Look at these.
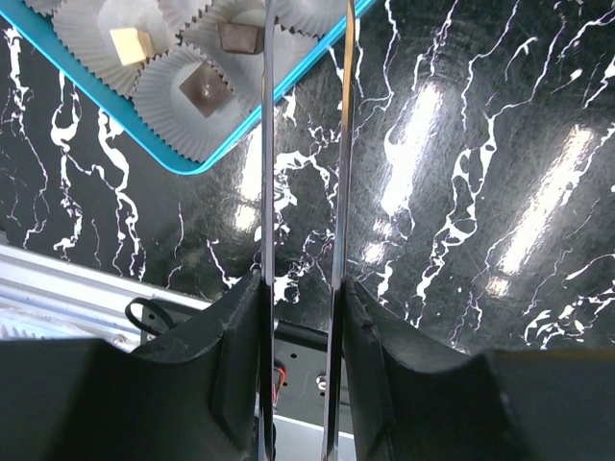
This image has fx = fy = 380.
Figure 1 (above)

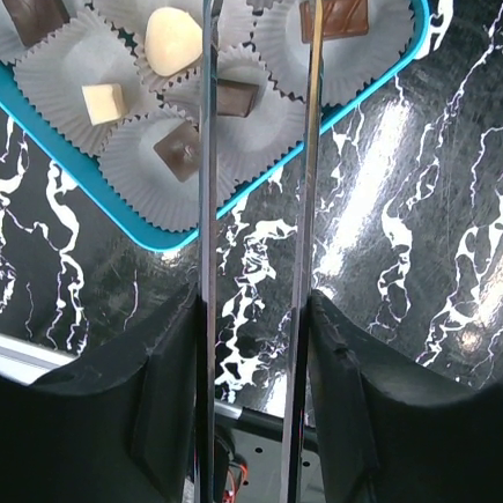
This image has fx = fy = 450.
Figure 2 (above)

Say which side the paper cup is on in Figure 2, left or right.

Left

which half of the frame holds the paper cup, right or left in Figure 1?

Left

